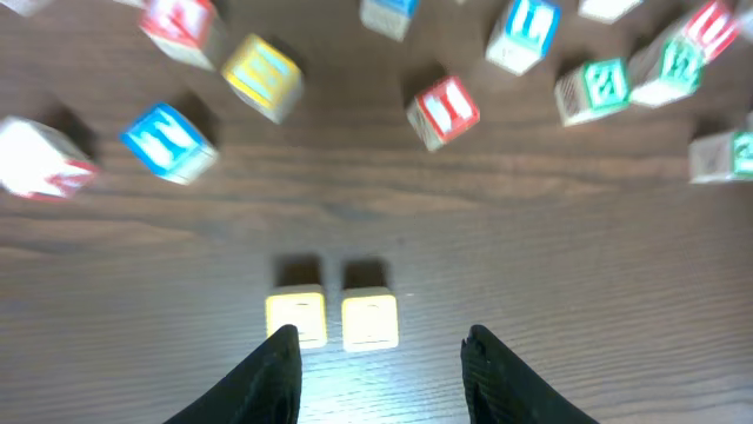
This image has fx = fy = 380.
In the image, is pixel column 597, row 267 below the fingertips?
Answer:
no
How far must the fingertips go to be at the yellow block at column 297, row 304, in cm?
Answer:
around 13 cm
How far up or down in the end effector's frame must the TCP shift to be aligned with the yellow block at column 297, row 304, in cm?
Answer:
down by 7 cm
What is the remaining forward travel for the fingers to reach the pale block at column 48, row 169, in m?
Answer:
around 0.12 m
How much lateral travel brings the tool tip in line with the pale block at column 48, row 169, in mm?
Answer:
left by 171 mm
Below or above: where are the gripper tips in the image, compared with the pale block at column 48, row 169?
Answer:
below
